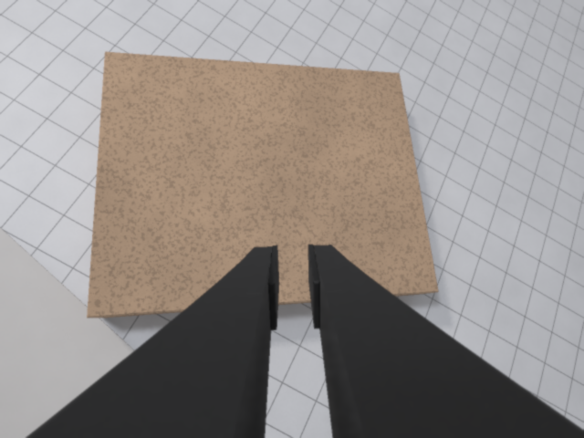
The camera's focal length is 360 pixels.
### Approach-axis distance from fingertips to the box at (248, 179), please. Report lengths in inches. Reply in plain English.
Projected onto the approach axis, the distance from the fingertips to the box comes to 4.1 in.

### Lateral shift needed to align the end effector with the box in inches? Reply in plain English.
For the fingers to line up with the box, the hand should shift 1.0 in to the left.

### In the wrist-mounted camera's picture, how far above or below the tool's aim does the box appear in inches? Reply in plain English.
In the gripper's frame, the box sits relative to its pointing line, up or down, at 0.4 in up.

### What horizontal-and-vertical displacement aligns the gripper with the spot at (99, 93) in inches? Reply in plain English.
The planar move that aligns the end effector with the spot at (99, 93) is 5.2 in to the left and 2.5 in up.

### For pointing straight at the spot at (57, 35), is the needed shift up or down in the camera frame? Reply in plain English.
Pointing the TCP at the spot at (57, 35) means moving it in the image up.

